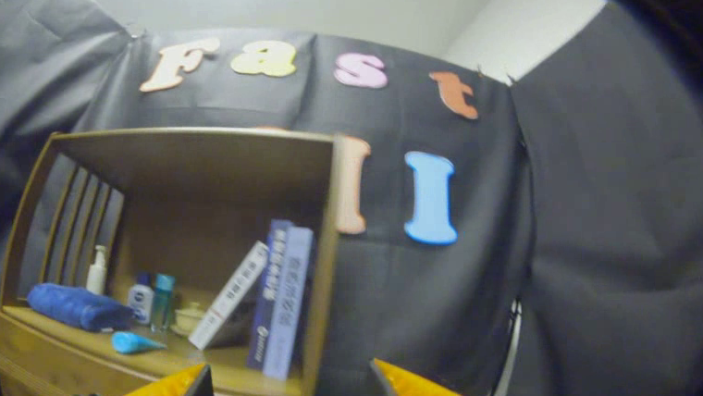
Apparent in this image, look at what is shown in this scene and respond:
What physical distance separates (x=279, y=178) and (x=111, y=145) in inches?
12.97

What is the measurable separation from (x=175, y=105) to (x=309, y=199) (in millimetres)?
658

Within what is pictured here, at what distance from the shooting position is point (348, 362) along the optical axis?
0.66 meters

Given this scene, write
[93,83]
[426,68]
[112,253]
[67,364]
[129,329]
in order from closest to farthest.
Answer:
[67,364], [129,329], [112,253], [93,83], [426,68]

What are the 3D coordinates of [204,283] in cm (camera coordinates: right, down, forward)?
(-34.1, 22.4, 62.2)

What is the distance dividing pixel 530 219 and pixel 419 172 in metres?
0.49

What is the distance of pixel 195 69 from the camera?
970 millimetres

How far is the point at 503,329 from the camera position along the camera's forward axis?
32.29 inches

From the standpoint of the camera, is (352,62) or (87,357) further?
(352,62)

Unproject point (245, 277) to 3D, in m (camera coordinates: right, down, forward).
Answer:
(-0.180, 0.153, 0.479)

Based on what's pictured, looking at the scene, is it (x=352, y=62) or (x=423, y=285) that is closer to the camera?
(x=423, y=285)

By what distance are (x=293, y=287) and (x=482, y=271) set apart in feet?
2.14

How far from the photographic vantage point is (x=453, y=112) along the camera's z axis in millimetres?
1136

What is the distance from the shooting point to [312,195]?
64.7 cm

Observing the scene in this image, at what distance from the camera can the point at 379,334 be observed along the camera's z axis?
706 millimetres

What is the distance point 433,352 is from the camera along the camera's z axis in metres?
0.72

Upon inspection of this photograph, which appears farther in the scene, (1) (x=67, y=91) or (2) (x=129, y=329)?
(1) (x=67, y=91)

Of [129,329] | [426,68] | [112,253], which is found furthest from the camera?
[426,68]

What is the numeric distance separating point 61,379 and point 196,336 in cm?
27.2

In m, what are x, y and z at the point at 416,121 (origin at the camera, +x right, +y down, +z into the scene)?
(0.241, -0.319, 1.051)

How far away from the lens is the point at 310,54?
1.11 m

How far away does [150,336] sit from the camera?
1.352 feet

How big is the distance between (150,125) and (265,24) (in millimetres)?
930
